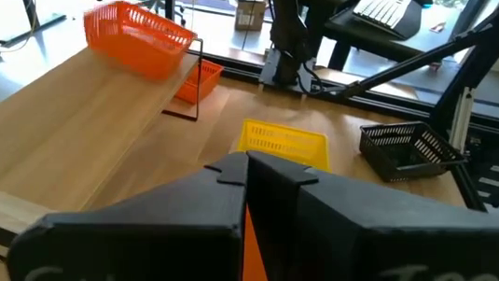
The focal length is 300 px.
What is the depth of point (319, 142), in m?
0.555
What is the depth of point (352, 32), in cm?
102.5
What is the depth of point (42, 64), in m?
2.303
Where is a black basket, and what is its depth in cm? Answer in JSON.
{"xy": [406, 151], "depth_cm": 63.6}
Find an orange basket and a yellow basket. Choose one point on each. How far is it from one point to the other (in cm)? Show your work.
Orange basket: pixel (139, 39), depth: about 49.3 cm
Yellow basket: pixel (300, 146), depth: about 56.9 cm
Gap in the image plane: about 33.8 cm
Depth gap = 56.9 - 49.3 = 7.6 cm
Straight-line distance = sqrt(gap in the image plane^2 + depth gap^2) = sqrt(33.8^2 + 7.6^2) = 34.6 cm
